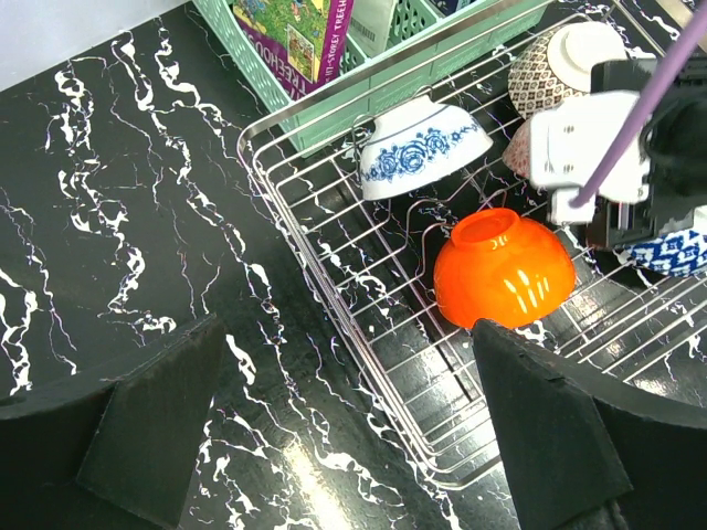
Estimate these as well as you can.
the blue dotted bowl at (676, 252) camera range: 14 inches
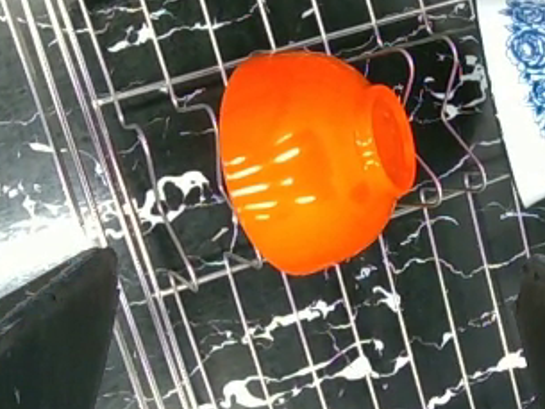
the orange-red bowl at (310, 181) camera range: 12 inches
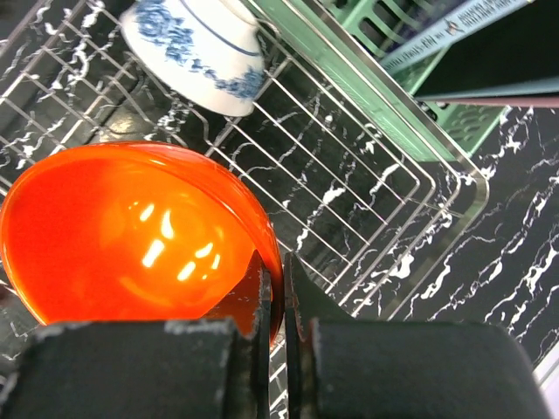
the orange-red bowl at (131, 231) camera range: 6 inches
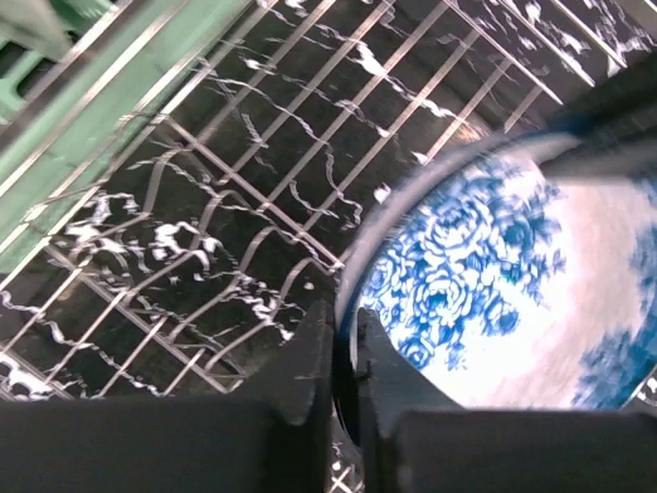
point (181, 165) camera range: 14 inches
